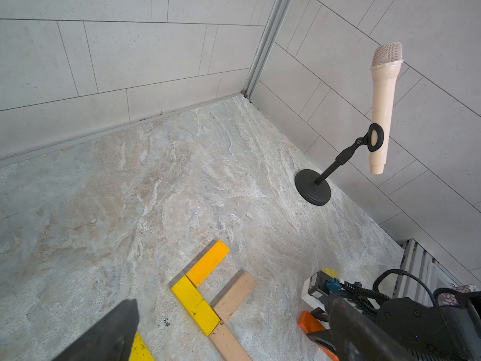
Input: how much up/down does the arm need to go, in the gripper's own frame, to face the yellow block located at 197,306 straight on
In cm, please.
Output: Measured in the wrist cam image, the yellow block located at 197,306's vertical distance from the end effector's aim line is 21.6 centimeters down.
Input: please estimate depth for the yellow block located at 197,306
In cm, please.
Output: The camera sees the yellow block located at 197,306 at a depth of 32.7 centimeters.
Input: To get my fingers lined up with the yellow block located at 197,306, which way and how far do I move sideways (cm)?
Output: The horizontal offset in the image from the tool tip to the yellow block located at 197,306 is 5.9 centimeters left.
